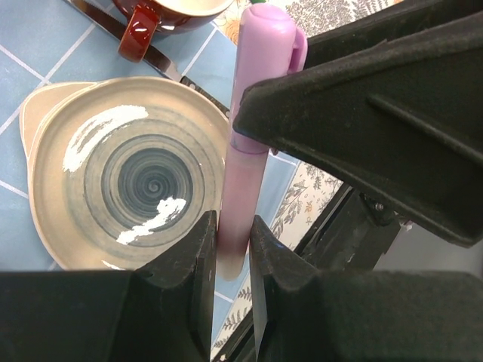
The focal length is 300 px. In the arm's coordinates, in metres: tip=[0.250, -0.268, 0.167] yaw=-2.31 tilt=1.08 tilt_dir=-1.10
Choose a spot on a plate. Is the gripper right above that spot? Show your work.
Plate: pixel (126, 162)
Going straight down, the gripper lands at: (151, 215)
Offset right in the image ≈ -0.023 m
Offset up in the image ≈ 0.045 m
Image right, in the arm's axes = (cos(yaw), sin(yaw)) = (cos(-2.31), sin(-2.31)) = (-0.674, -0.739)
Image up, in the arm's axes = (-sin(yaw), cos(yaw)) = (0.739, -0.674)
Move = offset right × image right + offset up × image up = -0.023 × (-0.674, -0.739) + 0.045 × (0.739, -0.674) = (0.049, -0.013) m
Goal = tip + move = (0.250, -0.268) + (0.049, -0.013) = (0.299, -0.281) m
Length of the move = √(0.049² + (-0.013)²) = 0.051 m
Lined up (within 0.02 m)? 0.051 ≥ 0.02, so no
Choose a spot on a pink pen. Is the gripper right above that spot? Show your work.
Pink pen: pixel (272, 44)
Going straight down, the gripper lands at: (151, 215)
Offset right in the image ≈ -0.034 m (as if seen from straight overhead; perspective puts the point's pixel right of the landing spot)
Offset up in the image ≈ 0.046 m
Image right, in the arm's axes = (cos(yaw), sin(yaw)) = (cos(-2.31), sin(-2.31)) = (-0.674, -0.739)
Image up, in the arm's axes = (-sin(yaw), cos(yaw)) = (0.739, -0.674)
Move = offset right × image right + offset up × image up = -0.034 × (-0.674, -0.739) + 0.046 × (0.739, -0.674) = (0.057, -0.006) m
Goal = tip + move = (0.250, -0.268) + (0.057, -0.006) = (0.307, -0.274) m
Length of the move = √(0.057² + (-0.006)²) = 0.057 m
Lined up (within 0.02 m)? 0.057 ≥ 0.02, so no
